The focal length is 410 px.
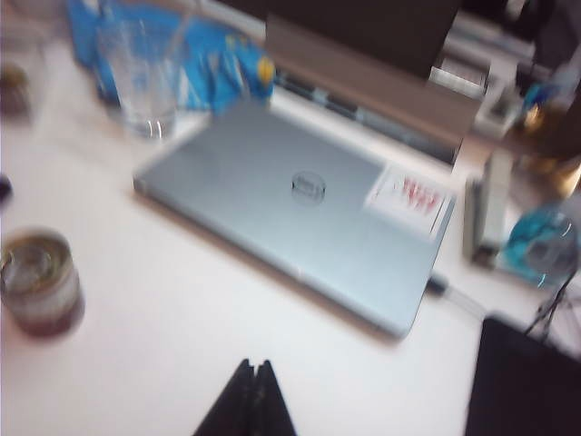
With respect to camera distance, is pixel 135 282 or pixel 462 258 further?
pixel 462 258

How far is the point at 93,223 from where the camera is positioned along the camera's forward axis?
41.5 centimetres

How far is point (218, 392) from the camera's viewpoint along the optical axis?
1.090ft

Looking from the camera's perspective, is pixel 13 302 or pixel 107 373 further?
pixel 107 373

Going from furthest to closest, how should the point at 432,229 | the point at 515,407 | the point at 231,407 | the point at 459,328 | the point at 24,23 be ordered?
1. the point at 24,23
2. the point at 432,229
3. the point at 459,328
4. the point at 515,407
5. the point at 231,407

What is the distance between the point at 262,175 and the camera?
480 mm

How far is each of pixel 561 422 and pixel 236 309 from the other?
309 millimetres

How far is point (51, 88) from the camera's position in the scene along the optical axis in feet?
1.77

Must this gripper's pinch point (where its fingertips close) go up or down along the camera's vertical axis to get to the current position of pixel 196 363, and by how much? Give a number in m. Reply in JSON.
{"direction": "down", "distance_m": 0.085}

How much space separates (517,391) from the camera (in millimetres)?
381

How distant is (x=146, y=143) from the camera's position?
506mm

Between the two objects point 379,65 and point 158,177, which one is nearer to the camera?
point 158,177

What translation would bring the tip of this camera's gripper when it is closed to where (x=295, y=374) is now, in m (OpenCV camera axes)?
(0.009, 0.098, 0.258)

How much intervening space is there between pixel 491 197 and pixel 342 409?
1.016 feet

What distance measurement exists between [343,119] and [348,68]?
0.10 m

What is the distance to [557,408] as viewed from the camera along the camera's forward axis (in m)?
0.38

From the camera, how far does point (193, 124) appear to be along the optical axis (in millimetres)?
550

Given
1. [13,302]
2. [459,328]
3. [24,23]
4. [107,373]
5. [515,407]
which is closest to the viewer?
[13,302]

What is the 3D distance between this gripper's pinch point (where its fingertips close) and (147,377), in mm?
273

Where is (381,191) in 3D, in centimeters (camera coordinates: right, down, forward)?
(10.5, -3.1, 50.3)

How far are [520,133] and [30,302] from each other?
69.9 centimetres

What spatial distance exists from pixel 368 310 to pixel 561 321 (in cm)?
23.2

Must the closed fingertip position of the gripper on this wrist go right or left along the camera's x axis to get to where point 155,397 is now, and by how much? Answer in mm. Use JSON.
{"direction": "left", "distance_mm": 99}

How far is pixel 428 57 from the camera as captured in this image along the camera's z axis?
63.5cm

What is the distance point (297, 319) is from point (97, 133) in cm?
33.0

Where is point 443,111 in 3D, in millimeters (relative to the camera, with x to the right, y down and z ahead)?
(229, -164, 643)

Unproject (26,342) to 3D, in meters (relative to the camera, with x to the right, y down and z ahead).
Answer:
(-0.213, 0.100, 0.328)
